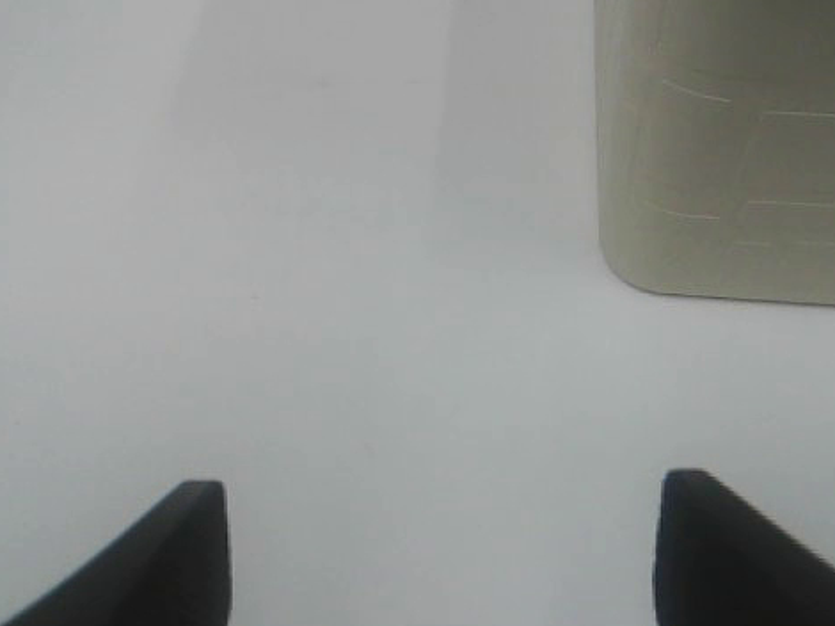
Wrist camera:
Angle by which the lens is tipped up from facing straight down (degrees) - 35°
